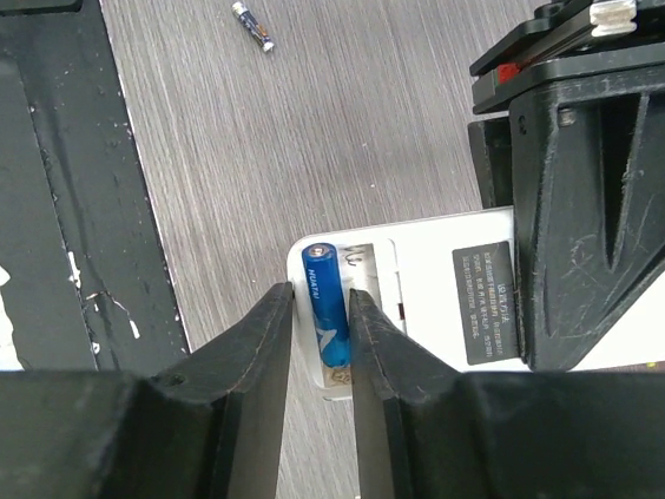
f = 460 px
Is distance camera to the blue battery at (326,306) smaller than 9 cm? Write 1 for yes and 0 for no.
0
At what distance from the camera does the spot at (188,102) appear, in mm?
339 mm
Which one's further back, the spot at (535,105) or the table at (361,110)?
the table at (361,110)
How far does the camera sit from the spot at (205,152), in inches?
13.5 in
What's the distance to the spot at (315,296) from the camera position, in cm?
13.8 cm
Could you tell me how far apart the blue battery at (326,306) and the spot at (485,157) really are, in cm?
7.3 cm
